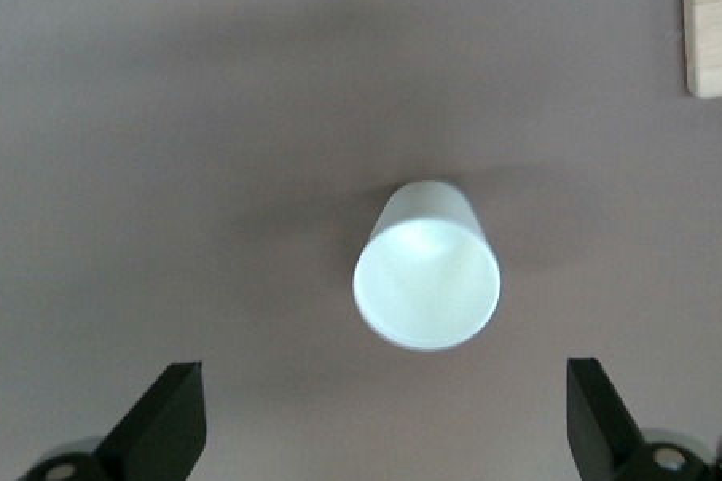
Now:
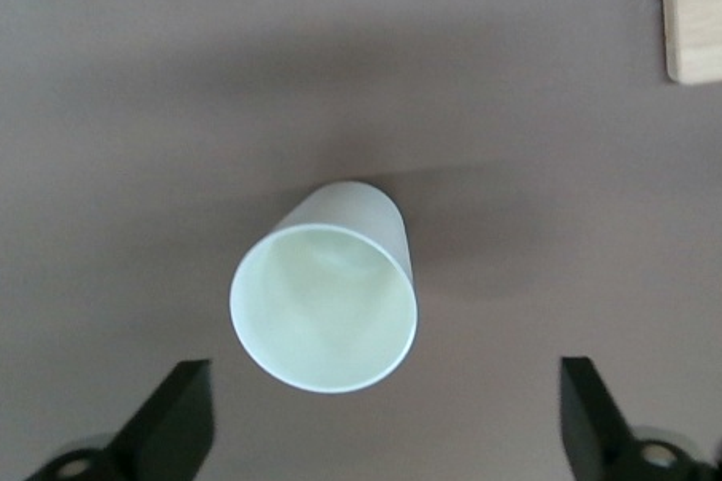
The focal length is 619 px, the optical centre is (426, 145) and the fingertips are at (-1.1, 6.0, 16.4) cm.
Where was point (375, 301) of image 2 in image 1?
[467, 278]
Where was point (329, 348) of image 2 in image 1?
[429, 315]
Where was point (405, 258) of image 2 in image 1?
[488, 244]
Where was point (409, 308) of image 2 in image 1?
[494, 283]
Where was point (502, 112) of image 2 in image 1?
[553, 120]
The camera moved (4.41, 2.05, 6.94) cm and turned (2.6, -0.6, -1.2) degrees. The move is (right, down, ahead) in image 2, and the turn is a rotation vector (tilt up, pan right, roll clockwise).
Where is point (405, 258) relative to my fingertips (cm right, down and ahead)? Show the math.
Match in image 1: (488, 244)
Lens distortion: small
Corrected for the turn = (488, 244) rotated by (-2.6, 0.6, 1.2) degrees = (493, 275)
Shift in x = 493 - 405 = 88 px
Pixels from centre = 493 - 426 = 67 px
Depth = (focal length * move right - pixels from centre * move ahead) / shift = (619 * 4.41 - 67 * 6.94) / 88 = (2729.79 - 464.98) / 88 = 2264.81 / 88 = 25.7 cm
Right of the camera = (x - centre x) * depth / focal length = (405 - 426) * 25.7 / 619 = -0.9 cm
Down from the camera = (y - centre y) * depth / focal length = (258 - 145) * 25.7 / 619 = 4.7 cm
From the fingertips = (right, down, depth) - fingertips = (-0.9, 4.7, 25.7) - (-1.1, 6.0, 16.4) = (0.2, -1.3, 9.3) cm
Between the fingers? no
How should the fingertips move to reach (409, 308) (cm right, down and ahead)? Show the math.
Match in image 1: (494, 283)
Lens distortion: small
Corrected for the turn = (494, 283) rotated by (-2.6, 0.6, 1.2) degrees = (498, 314)
Shift in x = 498 - 409 = 89 px
Pixels from centre = 498 - 426 = 72 px
Depth = (focal length * move right - pixels from centre * move ahead) / shift = (619 * 4.41 - 72 * 6.94) / 89 = (2729.79 - 499.68) / 89 = 2230.11 / 89 = 25.1 cm
Right of the camera = (x - centre x) * depth / focal length = (409 - 426) * 25.1 / 619 = -0.7 cm
Down from the camera = (y - centre y) * depth / focal length = (308 - 145) * 25.1 / 619 = 6.6 cm
From the fingertips = (right, down, depth) - fingertips = (-0.7, 6.6, 25.1) - (-1.1, 6.0, 16.4) = (0.4, 0.6, 8.7) cm
Between the fingers? no
